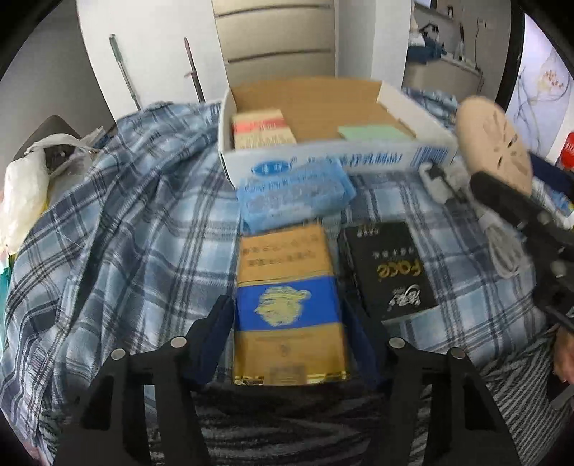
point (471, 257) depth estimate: 0.13 metres
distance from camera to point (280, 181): 0.15 metres
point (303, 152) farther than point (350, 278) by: 0.03 metres
